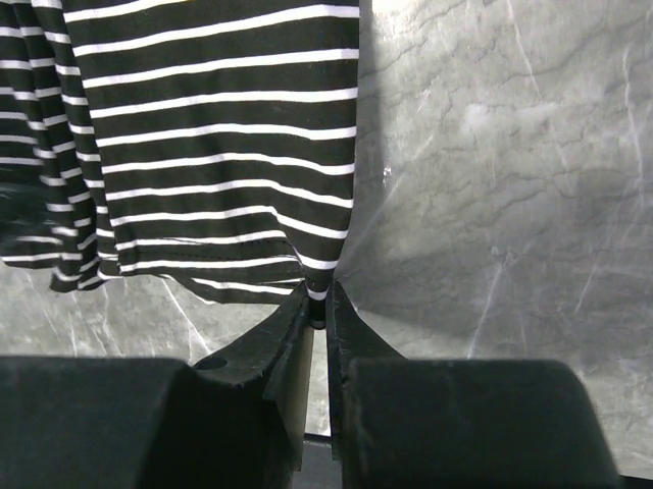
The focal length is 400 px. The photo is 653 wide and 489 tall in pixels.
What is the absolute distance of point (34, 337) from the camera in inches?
10.65

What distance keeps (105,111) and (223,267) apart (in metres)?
0.070

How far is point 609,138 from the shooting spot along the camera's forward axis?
0.097 m

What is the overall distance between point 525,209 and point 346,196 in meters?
0.051

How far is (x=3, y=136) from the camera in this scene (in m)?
0.165

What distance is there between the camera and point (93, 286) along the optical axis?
209 mm

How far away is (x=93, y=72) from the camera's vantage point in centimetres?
13.8

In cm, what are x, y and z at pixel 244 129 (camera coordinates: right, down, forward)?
(-2.8, -3.5, 12.4)

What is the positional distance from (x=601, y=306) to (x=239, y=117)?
4.77 inches

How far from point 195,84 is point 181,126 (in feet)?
0.053

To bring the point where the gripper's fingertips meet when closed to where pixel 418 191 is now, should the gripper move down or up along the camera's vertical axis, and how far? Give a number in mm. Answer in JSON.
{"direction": "up", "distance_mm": 34}

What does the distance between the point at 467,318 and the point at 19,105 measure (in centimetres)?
18.4

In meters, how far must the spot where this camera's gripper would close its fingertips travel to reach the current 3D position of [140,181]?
0.079

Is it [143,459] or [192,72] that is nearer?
[143,459]

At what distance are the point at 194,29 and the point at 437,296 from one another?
0.112 m

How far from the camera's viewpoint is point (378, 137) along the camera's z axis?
11.9cm

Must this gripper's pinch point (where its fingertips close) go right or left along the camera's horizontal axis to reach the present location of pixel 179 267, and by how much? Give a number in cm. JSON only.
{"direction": "left", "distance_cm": 5.9}

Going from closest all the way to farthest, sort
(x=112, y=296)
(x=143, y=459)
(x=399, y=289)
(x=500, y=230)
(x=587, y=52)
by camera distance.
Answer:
1. (x=143, y=459)
2. (x=587, y=52)
3. (x=500, y=230)
4. (x=399, y=289)
5. (x=112, y=296)

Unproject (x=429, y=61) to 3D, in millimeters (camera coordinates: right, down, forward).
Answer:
(25, -48, 105)

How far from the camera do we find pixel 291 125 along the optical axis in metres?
0.116

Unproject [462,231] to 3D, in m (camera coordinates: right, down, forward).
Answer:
(0.039, -0.003, 0.122)

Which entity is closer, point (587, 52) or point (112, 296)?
point (587, 52)

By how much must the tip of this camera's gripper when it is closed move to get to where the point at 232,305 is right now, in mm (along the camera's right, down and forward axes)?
(-40, 9, 28)

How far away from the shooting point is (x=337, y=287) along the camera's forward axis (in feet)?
0.450

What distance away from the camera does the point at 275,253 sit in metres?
0.146

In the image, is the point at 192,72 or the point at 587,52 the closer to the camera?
the point at 587,52

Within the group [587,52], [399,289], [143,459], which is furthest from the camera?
[399,289]
